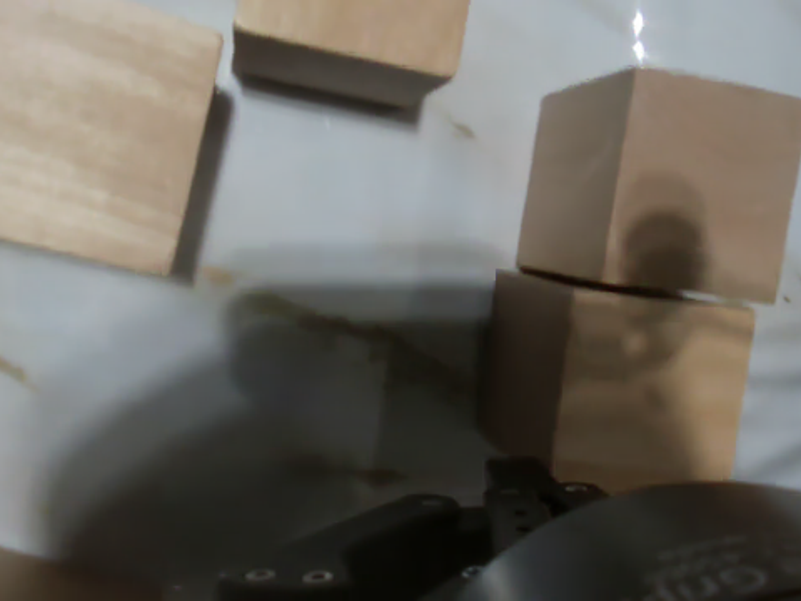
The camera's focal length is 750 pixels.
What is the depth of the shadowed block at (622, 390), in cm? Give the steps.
Physical size ~ 7.9 cm
Opposite edges: (487, 369), (739, 409)
Apparent size = sqrt((739 - 487)**2 + (409 - 369)**2) = 255 px
Distance from the camera = focal length * physical size / apparent size = 750 * 7.9 / 255 = 23.2 cm
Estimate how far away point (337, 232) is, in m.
0.25
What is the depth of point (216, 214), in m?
0.24
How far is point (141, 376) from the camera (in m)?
0.24
